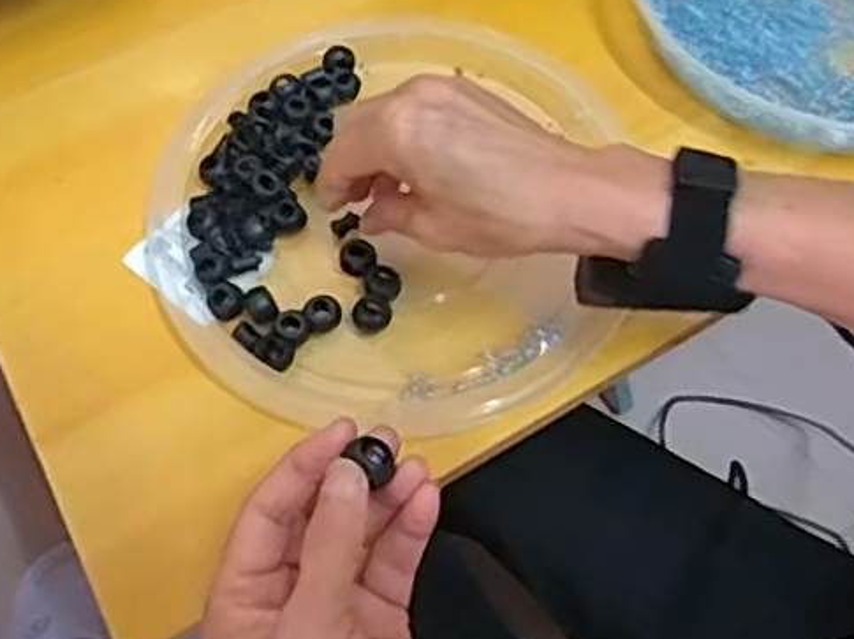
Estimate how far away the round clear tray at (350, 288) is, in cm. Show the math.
Opposite edges: (126, 264), (574, 264)
Real size: about 22.3 cm
Size in the image = 574 - 126 = 448 px
Focal length: about 1030 px
Depth = focal length * real size / size in the image = 1030 * 22.3 / 448 = 51.3 cm
